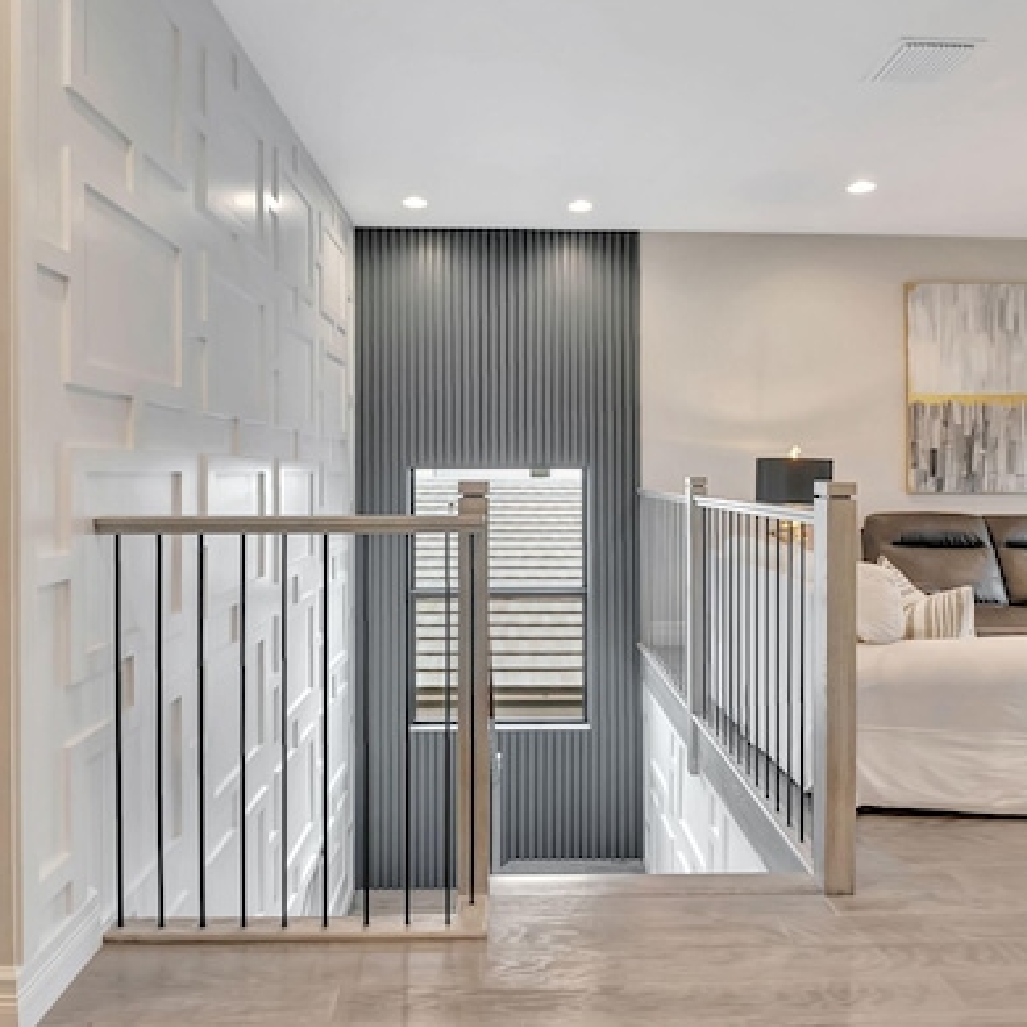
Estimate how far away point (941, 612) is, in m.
3.328
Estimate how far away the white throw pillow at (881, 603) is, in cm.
319.5
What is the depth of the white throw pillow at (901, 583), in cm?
357.2
